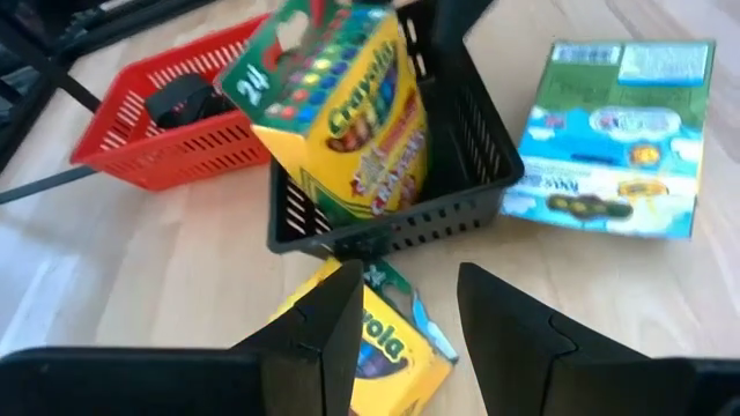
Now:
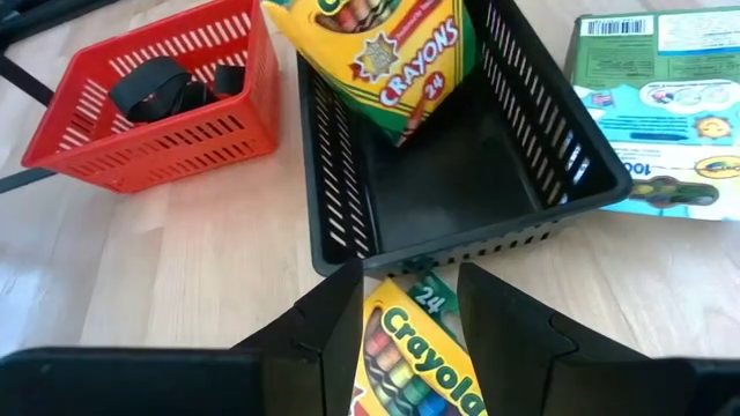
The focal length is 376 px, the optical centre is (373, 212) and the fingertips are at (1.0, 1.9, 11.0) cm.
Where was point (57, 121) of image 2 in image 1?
[101, 126]
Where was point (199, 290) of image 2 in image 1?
[203, 280]
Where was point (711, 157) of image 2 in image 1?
[635, 180]
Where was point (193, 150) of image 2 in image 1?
[208, 154]
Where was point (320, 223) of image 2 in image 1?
[277, 210]
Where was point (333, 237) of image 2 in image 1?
[291, 224]
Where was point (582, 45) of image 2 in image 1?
[549, 69]
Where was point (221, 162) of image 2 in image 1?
[231, 166]
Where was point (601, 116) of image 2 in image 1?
[549, 136]
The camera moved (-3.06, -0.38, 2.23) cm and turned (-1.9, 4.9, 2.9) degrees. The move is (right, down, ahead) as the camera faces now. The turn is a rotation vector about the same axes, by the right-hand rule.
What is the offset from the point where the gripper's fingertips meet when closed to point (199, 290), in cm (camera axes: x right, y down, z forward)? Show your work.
Same point in image 1: (203, 280)
Lens distortion: small
Without the rotation = (203, 280) rotated by (1.9, -4.9, -2.9) degrees = (167, 280)
Shift in x = 167 - 199 = -32 px
Pixels from centre = 167 - 373 = -206 px
Depth = (focal length * move right - pixels from centre * move ahead) / shift = (376 * (-3.06) - (-206) * 2.23) / (-32) = (-1150.56 - (-459.38)) / (-32) = -691.18 / (-32) = 21.6 cm
Right of the camera: about -10.1 cm
Down from the camera: about 4.6 cm
From the fingertips = (right, down, depth) - fingertips = (-10.1, 4.6, 21.6) - (1.0, 1.9, 11.0) = (-11.1, 2.7, 10.6) cm
Between the fingers? no
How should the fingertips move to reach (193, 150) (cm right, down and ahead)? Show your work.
Same point in image 1: (208, 154)
Lens distortion: small
Without the rotation = (208, 154) rotated by (1.9, -4.9, -2.9) degrees = (164, 148)
Shift in x = 164 - 193 = -29 px
Pixels from centre = 164 - 373 = -209 px
Depth = (focal length * move right - pixels from centre * move ahead) / shift = (376 * (-3.06) - (-209) * 2.23) / (-29) = (-1150.56 - (-466.07)) / (-29) = -684.49 / (-29) = 23.6 cm
Right of the camera = (x - centre x) * depth / focal length = (193 - 373) * 23.6 / 376 = -11.3 cm
Down from the camera = (y - centre y) * depth / focal length = (150 - 212) * 23.6 / 376 = -3.9 cm
From the fingertips = (right, down, depth) - fingertips = (-11.3, -3.9, 23.6) - (1.0, 1.9, 11.0) = (-12.3, -5.8, 12.6) cm
Between the fingers? no
